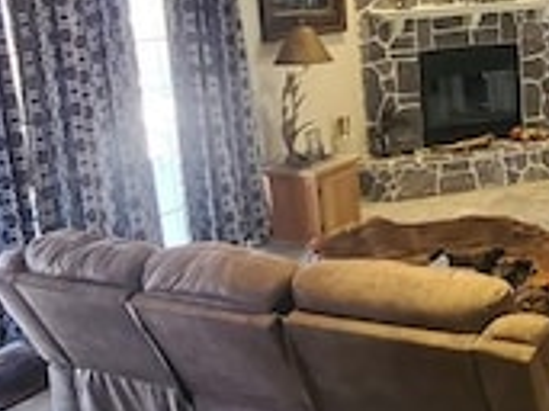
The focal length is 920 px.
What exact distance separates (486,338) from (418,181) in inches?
215

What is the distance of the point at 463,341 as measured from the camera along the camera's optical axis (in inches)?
88.1

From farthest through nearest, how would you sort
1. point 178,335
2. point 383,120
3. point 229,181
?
point 383,120, point 229,181, point 178,335

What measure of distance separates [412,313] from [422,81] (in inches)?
231

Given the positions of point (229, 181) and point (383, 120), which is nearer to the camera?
point (229, 181)

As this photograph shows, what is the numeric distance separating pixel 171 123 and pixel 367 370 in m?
3.87

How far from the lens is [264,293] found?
265 centimetres

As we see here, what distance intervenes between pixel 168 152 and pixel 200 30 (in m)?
0.82

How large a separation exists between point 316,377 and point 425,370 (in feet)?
1.32

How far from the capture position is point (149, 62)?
594 centimetres

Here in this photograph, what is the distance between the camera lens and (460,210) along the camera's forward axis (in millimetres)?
7045

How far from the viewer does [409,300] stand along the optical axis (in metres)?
2.38

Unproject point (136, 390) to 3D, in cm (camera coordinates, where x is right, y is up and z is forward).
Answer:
(-45, -62, 328)

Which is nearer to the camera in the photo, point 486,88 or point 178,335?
point 178,335

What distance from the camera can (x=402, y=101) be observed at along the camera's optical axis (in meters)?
8.00

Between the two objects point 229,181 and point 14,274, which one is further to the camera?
point 229,181

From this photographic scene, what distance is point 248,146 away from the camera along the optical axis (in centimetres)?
649

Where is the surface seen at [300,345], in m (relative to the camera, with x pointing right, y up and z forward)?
(0.08, -0.38, 2.57)

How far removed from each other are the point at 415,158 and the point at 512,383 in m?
5.57

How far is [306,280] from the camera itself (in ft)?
8.54

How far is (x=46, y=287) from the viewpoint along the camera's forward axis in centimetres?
317

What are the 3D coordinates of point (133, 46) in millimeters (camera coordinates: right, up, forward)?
(-808, 953, 5576)

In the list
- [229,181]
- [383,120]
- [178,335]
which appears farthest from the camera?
[383,120]
